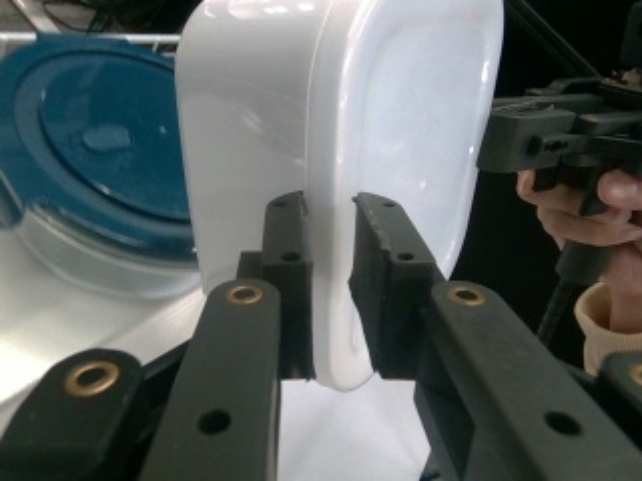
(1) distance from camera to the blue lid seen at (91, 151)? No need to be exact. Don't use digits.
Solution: One hundred eighty-eight millimetres.
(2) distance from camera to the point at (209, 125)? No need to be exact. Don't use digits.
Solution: One hundred thirty-two millimetres.
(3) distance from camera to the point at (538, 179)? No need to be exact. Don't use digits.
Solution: Two hundred thirty-five millimetres.
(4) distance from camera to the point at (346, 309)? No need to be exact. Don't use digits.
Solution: One hundred twenty-one millimetres.
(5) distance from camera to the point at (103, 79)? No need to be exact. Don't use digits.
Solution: Two hundred twenty-two millimetres.
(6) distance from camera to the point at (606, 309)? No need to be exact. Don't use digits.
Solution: Three hundred seven millimetres.
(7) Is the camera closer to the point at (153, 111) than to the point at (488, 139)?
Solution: No.
